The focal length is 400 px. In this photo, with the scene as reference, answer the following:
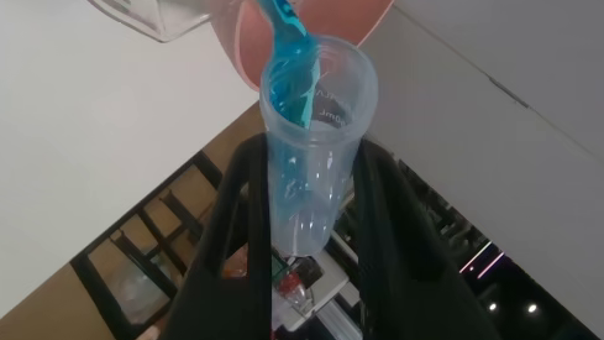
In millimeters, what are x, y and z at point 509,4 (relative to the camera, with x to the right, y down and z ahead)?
(164, -131, 327)

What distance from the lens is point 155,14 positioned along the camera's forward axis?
124mm

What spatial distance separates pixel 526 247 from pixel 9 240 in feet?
2.06

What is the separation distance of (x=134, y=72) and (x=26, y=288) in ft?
0.80

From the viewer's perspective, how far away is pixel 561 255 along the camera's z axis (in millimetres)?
529

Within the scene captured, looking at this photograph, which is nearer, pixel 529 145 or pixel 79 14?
pixel 79 14

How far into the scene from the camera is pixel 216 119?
0.38m

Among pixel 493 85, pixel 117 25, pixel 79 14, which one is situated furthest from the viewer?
pixel 493 85

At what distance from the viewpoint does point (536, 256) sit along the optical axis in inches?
22.94

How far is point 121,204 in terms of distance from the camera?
0.36 m

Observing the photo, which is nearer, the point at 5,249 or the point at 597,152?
the point at 5,249

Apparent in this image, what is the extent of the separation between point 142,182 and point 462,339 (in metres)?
0.34

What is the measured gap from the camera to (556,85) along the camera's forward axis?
34.9cm

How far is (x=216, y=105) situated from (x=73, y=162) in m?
0.13

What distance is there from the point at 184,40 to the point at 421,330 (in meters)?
0.26

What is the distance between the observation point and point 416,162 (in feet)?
2.28

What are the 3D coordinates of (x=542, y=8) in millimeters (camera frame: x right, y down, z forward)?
(178, -120, 307)

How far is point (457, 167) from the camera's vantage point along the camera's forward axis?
593 mm

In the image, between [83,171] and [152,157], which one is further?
[152,157]

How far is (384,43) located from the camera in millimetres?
510

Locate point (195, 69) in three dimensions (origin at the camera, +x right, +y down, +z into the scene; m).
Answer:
(-0.082, -0.077, 0.306)

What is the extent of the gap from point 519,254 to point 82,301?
170.8cm

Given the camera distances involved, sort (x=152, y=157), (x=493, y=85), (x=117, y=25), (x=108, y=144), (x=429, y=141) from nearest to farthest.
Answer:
(x=117, y=25)
(x=108, y=144)
(x=152, y=157)
(x=493, y=85)
(x=429, y=141)
